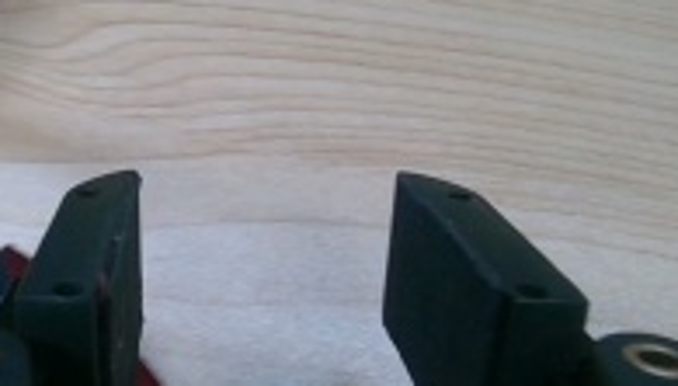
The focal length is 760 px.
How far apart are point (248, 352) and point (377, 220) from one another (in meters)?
0.04

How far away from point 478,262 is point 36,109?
10.7 centimetres

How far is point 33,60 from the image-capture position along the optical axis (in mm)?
158

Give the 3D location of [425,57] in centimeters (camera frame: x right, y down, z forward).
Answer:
(1.8, -2.9, 16.8)

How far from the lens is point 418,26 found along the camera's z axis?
17.3 cm

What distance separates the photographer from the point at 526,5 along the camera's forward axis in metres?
0.18

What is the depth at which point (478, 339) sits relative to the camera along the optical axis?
0.08m

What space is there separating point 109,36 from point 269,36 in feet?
0.12

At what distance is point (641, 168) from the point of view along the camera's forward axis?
15.7cm

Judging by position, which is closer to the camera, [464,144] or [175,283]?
[175,283]

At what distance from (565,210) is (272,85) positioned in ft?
0.20

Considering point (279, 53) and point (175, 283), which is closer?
point (175, 283)

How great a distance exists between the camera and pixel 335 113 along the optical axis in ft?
0.52

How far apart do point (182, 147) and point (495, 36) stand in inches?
2.88

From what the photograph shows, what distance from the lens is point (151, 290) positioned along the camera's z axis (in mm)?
131

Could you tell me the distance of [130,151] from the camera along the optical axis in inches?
5.80

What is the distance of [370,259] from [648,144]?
62mm

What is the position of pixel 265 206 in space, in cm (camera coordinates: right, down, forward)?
(-1.4, 0.3, 14.3)

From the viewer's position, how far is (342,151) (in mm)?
152

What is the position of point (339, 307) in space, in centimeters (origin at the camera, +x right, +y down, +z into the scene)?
(-0.1, 2.0, 13.4)
